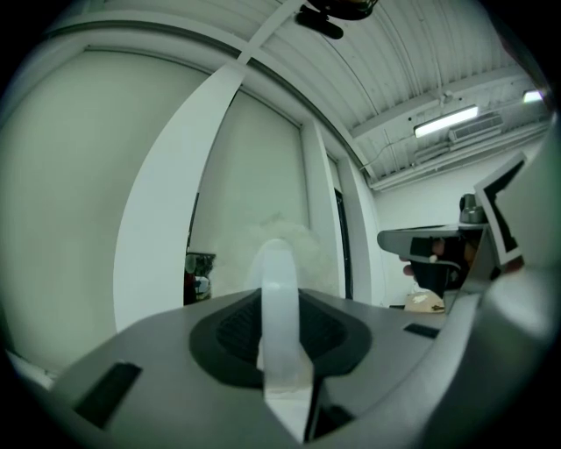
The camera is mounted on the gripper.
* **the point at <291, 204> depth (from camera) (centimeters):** 91.0
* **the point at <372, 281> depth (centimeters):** 127.5
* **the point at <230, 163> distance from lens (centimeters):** 66.9
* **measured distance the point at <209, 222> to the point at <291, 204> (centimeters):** 55.5
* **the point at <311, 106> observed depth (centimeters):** 123.3
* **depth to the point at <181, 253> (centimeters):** 32.5
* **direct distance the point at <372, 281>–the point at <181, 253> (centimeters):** 174.2
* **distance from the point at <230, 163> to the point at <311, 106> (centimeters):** 136.4
